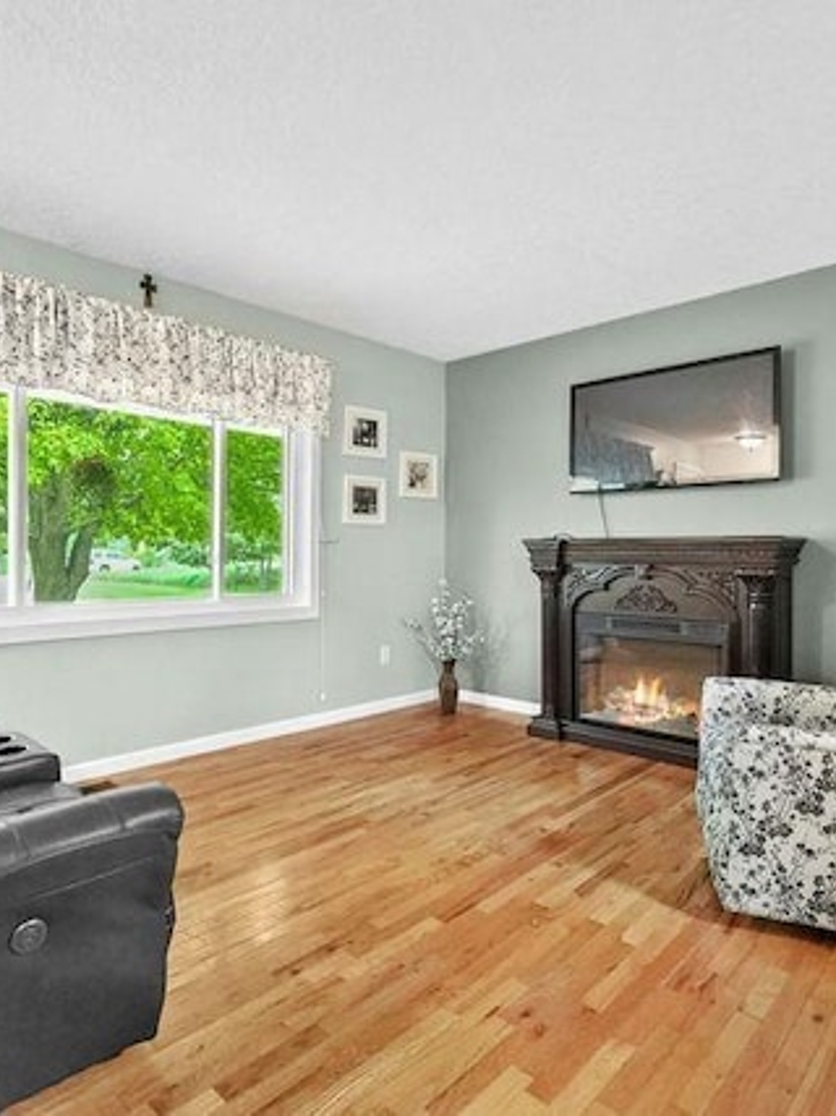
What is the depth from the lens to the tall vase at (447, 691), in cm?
482.8
